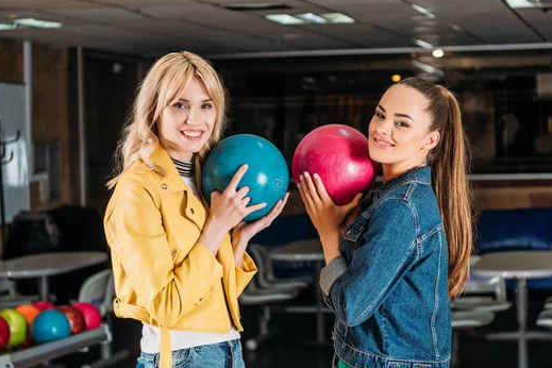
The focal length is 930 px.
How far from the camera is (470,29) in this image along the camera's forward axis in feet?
26.6

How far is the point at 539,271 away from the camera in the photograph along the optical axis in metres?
6.42

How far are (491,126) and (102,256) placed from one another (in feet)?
15.2

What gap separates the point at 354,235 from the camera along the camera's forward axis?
2493 millimetres

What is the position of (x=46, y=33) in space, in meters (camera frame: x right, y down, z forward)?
(-1.93, -1.27, 7.90)

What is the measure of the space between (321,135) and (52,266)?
472 centimetres

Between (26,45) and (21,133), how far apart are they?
831 mm

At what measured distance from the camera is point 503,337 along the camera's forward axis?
683 centimetres

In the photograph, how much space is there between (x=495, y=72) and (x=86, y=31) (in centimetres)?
446

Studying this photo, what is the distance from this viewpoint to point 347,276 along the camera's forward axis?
94.7 inches

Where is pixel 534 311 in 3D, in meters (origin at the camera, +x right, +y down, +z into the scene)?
(2.45, 1.20, 8.82)

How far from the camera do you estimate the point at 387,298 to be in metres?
2.42

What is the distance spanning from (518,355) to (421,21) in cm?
269

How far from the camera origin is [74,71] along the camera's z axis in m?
9.45

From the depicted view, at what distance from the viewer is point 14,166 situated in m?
8.51

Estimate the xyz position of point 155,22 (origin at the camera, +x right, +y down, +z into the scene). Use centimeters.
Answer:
(-92, -124, 720)

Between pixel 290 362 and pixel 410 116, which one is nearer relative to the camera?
pixel 410 116

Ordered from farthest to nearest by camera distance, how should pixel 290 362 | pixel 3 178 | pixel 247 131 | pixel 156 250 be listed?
pixel 247 131 > pixel 3 178 > pixel 290 362 > pixel 156 250

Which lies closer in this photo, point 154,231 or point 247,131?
point 154,231

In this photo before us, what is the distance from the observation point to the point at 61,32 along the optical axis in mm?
7838

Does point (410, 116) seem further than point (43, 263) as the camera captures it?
No

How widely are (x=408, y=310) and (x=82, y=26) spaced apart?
5.50 meters

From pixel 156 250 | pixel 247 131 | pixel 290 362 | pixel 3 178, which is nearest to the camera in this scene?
pixel 156 250
